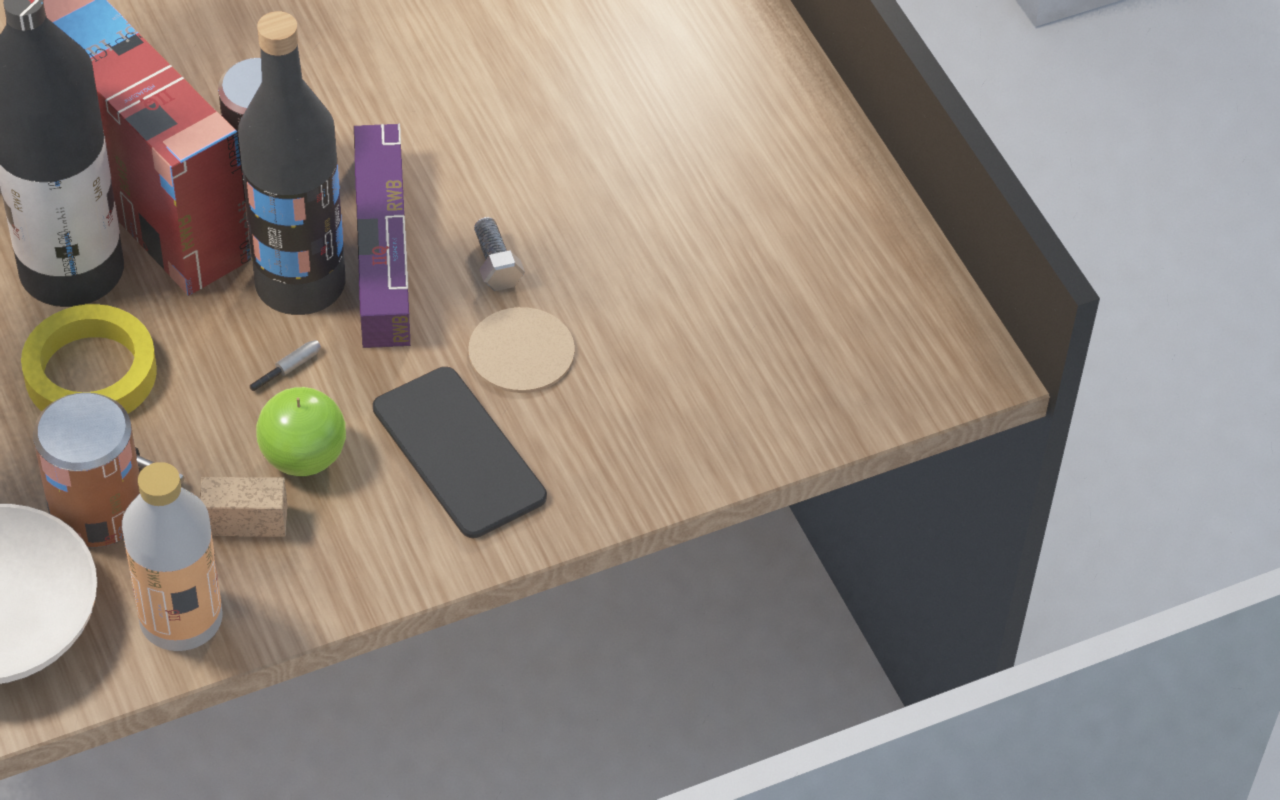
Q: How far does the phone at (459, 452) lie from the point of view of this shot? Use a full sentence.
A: The z-distance from the camera to the phone at (459, 452) is 2.44 metres.
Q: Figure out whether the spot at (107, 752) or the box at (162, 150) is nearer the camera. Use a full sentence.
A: Out of the box at (162, 150) and the spot at (107, 752), closest to the camera is the box at (162, 150).
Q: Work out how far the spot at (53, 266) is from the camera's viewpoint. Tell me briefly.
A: The depth at the spot at (53, 266) is 2.49 metres.
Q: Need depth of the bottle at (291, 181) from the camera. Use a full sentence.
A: Looking through the camera, the bottle at (291, 181) is about 2.40 metres away.
